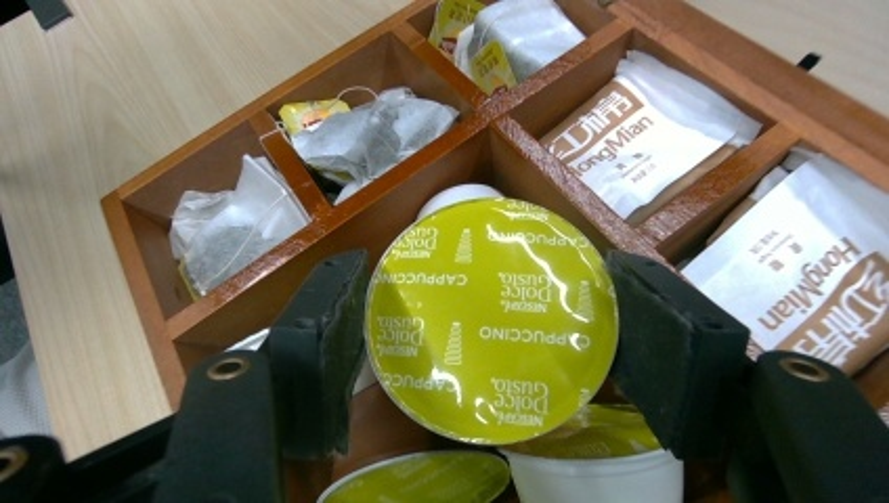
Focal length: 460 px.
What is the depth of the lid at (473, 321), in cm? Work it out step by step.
True size ≈ 4.5 cm
Opposite edges: (365, 321), (615, 321)
Size in the image = 615 - 365 = 250 px
Distance = focal length × true size / size in the image = 460 × 4.5 / 250 = 8.3 cm
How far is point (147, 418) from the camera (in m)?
0.179
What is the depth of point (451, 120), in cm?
16.0
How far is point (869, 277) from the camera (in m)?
0.123
